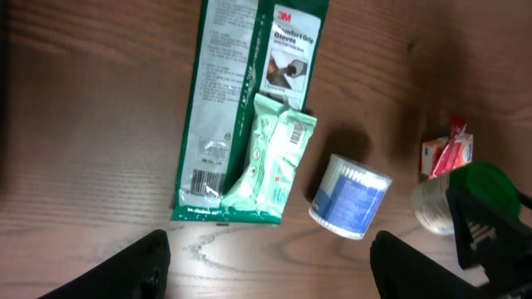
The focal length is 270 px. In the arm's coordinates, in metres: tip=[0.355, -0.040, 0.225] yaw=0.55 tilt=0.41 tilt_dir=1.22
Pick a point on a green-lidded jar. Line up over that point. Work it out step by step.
Green-lidded jar: at (479, 178)
Spot straight below the gripper: (202, 141)
Error right in the image ≈ 0.266 m
Error up in the image ≈ -0.031 m
Image right, in the arm's axes = (cos(yaw), sin(yaw)) = (cos(0.55), sin(0.55)) = (0.853, 0.523)
Image up, in the arm's axes = (-sin(yaw), cos(yaw)) = (-0.523, 0.853)
Move = error right × image right + error up × image up = 0.266 × (0.853, 0.523) + (-0.031) × (-0.523, 0.853) = (0.243, 0.113) m
Target = tip + move = (0.355, -0.040) + (0.243, 0.113) = (0.598, 0.073) m
Length of the move = √(0.243² + 0.113²) = 0.268 m
Lined up already (within 0.02 m)? 0.268 ≥ 0.02, so no
